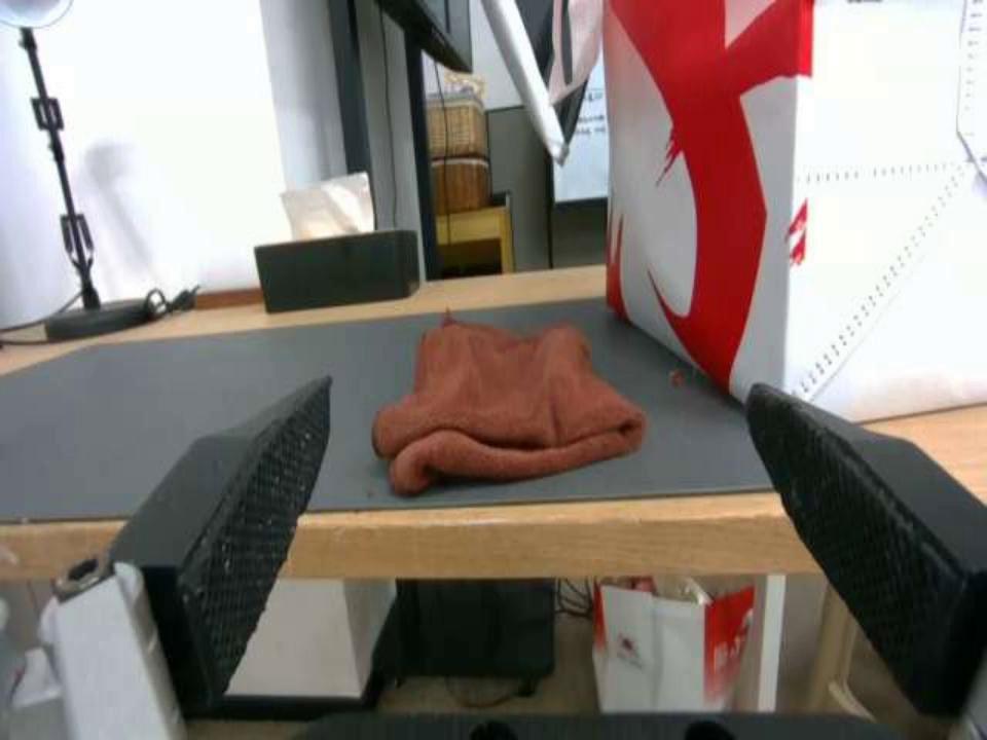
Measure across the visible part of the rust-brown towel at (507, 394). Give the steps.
Actual size ≈ 12.3 cm
Edges: (377, 412), (607, 381)
Size in pixels = √((607 - 377)² + (412 - 381)²) = 232 px
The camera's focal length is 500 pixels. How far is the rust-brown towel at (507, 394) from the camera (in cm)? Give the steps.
Depth = focal length × actual size / size in pixels = 500 × 12.3 / 232 = 26.5 cm
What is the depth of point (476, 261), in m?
2.38
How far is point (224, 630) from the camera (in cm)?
7.9
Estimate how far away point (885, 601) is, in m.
0.08
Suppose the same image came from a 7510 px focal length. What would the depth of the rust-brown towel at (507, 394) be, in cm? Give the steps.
Depth = focal length × actual size / size in pixels = 7510 × 12.3 / 232 = 398.2 cm
